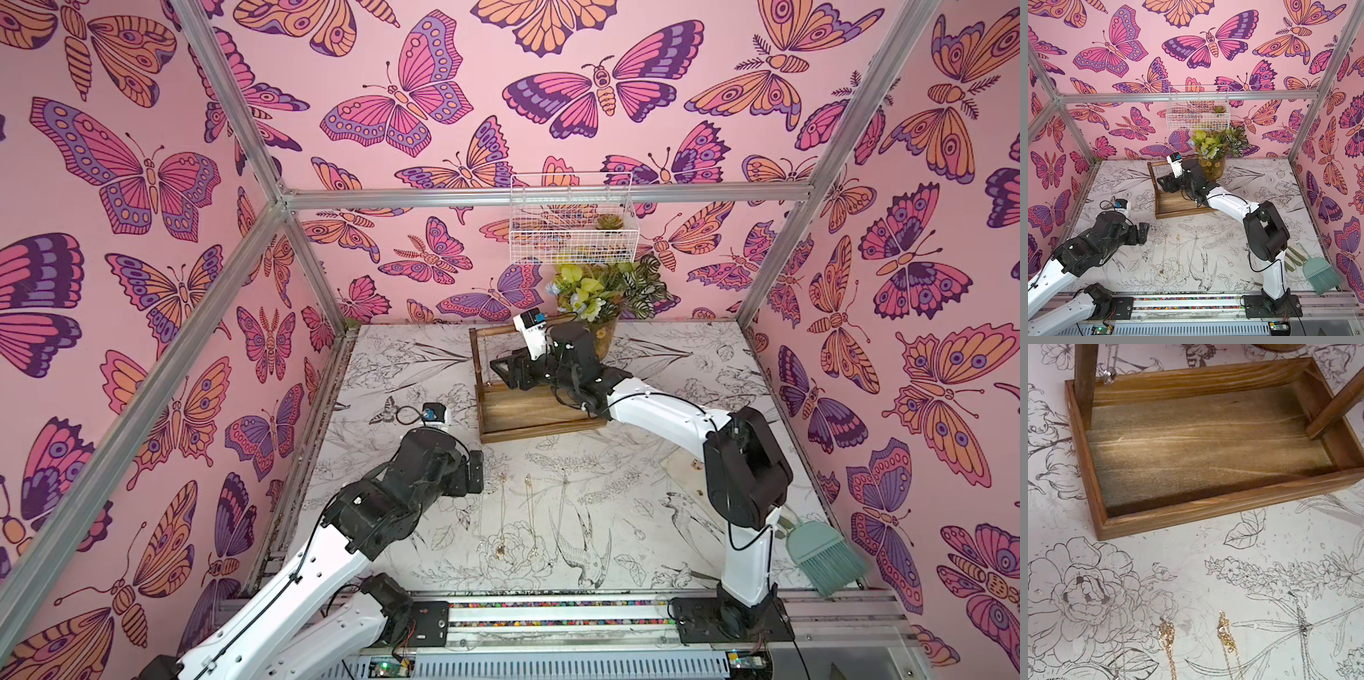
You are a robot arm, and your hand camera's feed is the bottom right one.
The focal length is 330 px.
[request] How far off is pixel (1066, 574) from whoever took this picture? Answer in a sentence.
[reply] Measured from the camera, pixel (1066, 574) is 28 centimetres away.
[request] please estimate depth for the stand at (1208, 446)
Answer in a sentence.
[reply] The estimated depth of the stand at (1208, 446) from the camera is 39 centimetres.
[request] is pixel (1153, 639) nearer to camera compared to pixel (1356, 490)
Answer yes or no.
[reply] Yes.
